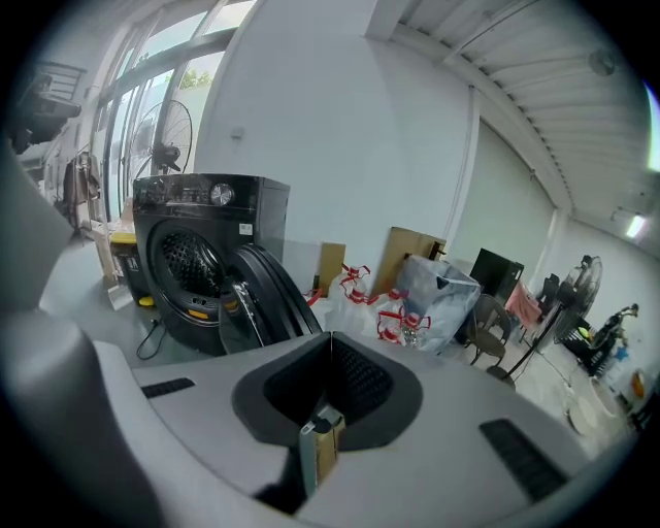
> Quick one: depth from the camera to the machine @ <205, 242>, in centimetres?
42.9
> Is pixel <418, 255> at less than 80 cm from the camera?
no
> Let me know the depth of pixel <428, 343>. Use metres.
1.121
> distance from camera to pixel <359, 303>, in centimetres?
75.0
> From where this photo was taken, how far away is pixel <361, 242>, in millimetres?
1314
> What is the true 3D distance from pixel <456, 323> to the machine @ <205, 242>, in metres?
1.721
